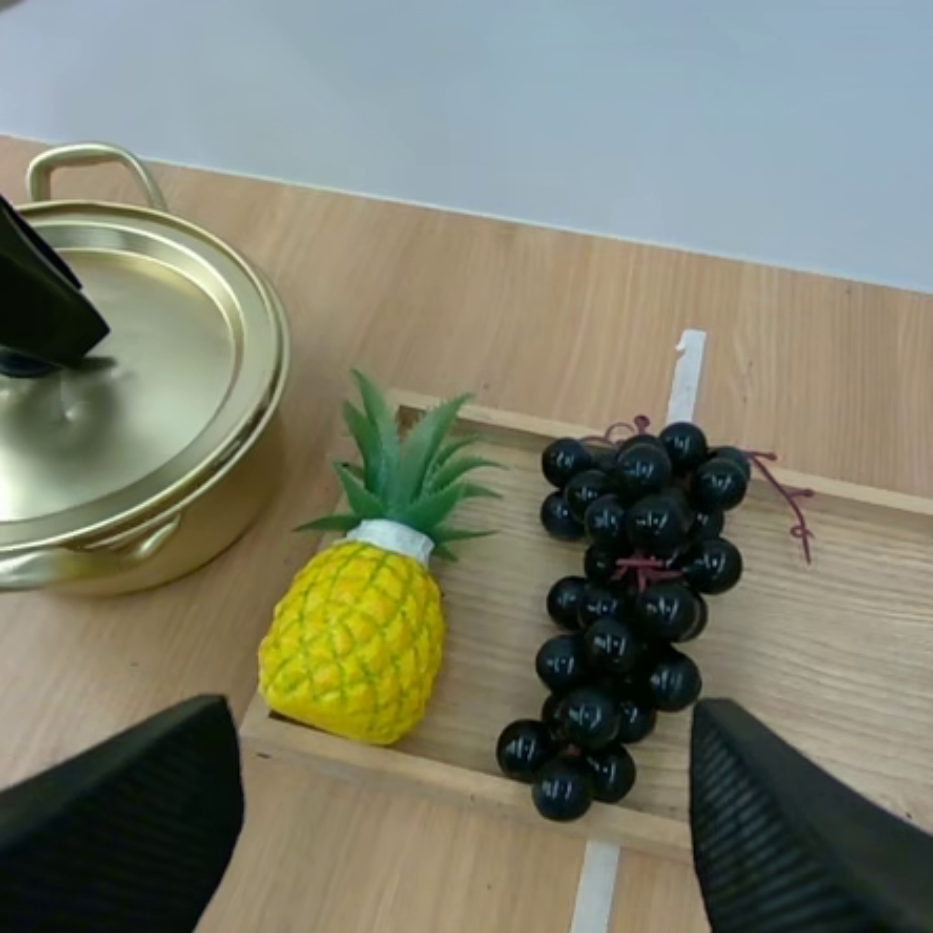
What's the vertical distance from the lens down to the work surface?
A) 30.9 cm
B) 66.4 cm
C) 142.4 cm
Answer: A
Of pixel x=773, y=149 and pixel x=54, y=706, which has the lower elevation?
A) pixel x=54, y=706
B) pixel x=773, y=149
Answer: A
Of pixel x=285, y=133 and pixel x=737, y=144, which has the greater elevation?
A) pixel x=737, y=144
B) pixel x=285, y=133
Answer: A
